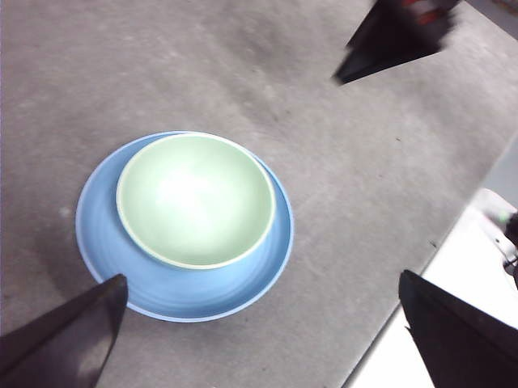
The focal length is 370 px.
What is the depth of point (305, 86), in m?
0.531
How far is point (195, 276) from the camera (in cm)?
34.2
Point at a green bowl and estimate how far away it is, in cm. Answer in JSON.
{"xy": [197, 196], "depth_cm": 38.3}
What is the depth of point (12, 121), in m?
0.377
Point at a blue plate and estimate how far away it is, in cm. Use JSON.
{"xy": [167, 293], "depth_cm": 32.6}
